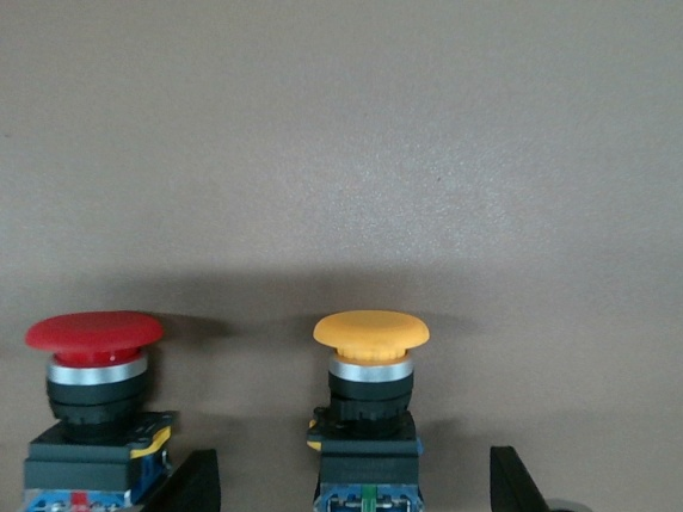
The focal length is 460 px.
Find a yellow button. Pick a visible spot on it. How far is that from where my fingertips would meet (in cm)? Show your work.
Where the fingertips would meet: pixel (354, 456), depth ≈ 16.4 cm
Yellow button: pixel (370, 334), depth ≈ 15.5 cm
Ahead = object depth - fingertip depth = 15.5 - 16.4 = -0.9 cm
Right of the fingertips ≈ 0.6 cm
Down from the fingertips ≈ -4.4 cm
Straight-line distance = √(ahead² + right² + down²) = √((-0.9)² + 0.6² + (-4.4)²) = 4.5 cm
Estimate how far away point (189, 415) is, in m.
0.175
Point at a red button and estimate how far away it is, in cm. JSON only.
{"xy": [93, 340], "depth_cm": 14.5}
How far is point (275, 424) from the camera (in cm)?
17.7
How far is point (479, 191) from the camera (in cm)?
17.3
